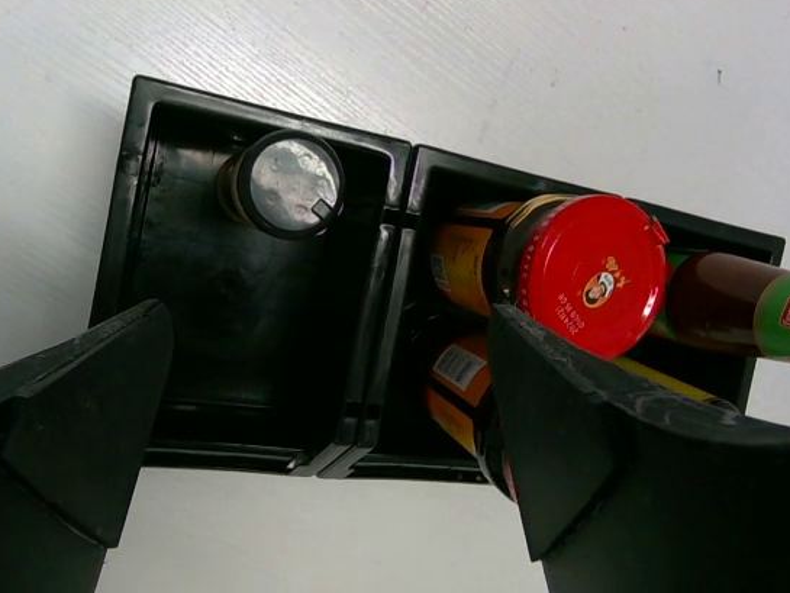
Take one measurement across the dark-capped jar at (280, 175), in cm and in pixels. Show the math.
Real span ≈ 3.8 cm
Edges: (280, 132), (280, 237)
Span in pixels = 237 - 132 = 105 px
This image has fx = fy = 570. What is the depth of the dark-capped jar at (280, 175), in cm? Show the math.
Depth = focal length * real span / span in pixels = 570 * 3.8 / 105 = 20.6 cm
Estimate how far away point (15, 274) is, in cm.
28.1
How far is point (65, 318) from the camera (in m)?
0.290
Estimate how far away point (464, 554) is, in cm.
37.5
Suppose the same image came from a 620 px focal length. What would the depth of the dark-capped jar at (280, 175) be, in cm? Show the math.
Depth = focal length * real span / span in pixels = 620 * 3.8 / 105 = 22.4 cm
